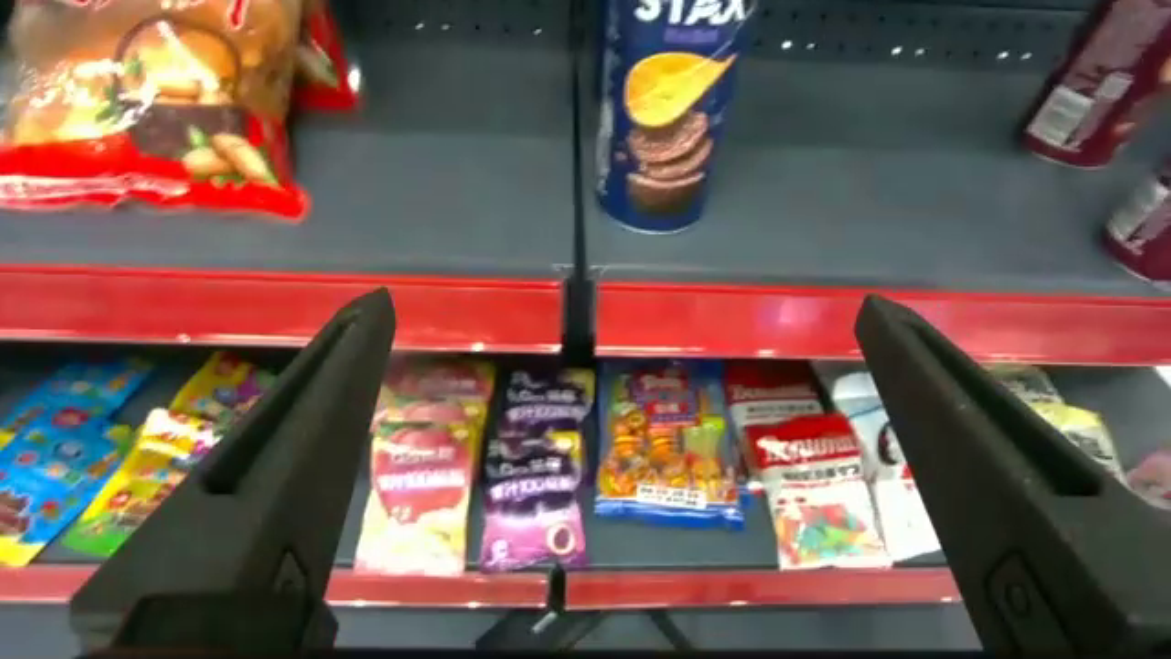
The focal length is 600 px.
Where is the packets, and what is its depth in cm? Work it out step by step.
Location: (547, 478)
Opposite edges: (483, 465), (587, 472)
Apparent span = sqrt((587 - 483)**2 + (472 - 465)**2) = 104 px
Actual span ~ 12.0 cm
Distance from the camera = focal length * actual span / apparent span = 600 * 12.0 / 104 = 69.2 cm
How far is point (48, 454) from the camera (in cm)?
69.6
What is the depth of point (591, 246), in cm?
33.6
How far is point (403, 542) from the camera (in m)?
0.629
